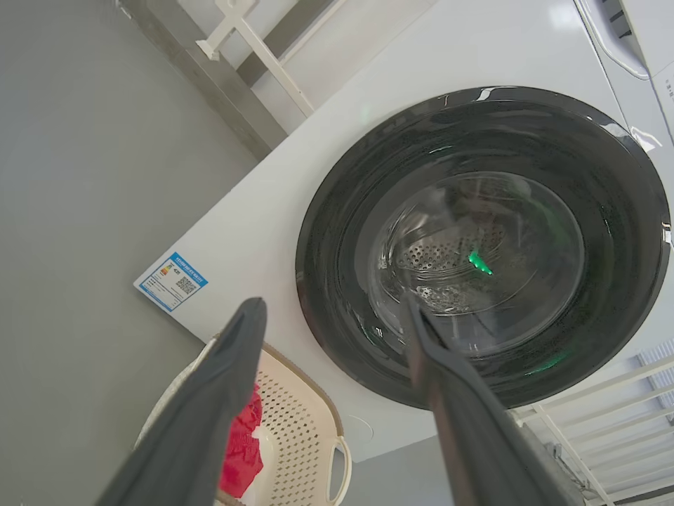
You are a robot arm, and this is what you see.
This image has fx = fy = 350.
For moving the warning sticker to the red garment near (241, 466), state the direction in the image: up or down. down
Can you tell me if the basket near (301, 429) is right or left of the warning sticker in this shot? right
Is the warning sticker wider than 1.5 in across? yes
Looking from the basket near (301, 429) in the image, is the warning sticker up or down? up
